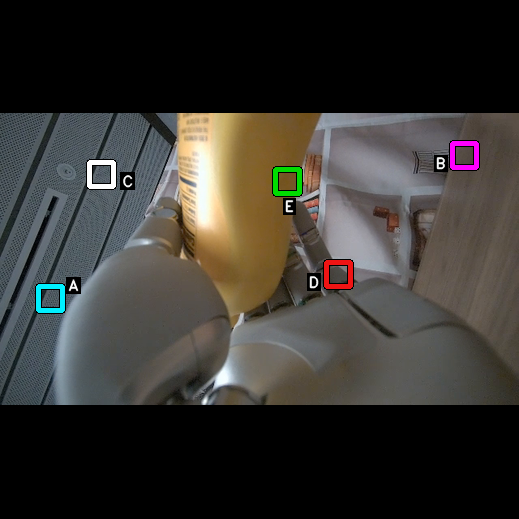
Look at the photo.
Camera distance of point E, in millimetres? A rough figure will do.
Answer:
around 72 mm
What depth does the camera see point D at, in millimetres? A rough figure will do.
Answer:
around 108 mm
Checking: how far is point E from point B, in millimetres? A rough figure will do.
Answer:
around 522 mm
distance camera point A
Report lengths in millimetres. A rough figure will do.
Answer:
around 1023 mm
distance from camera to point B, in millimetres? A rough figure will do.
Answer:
around 359 mm
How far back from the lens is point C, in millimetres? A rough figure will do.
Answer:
around 1077 mm
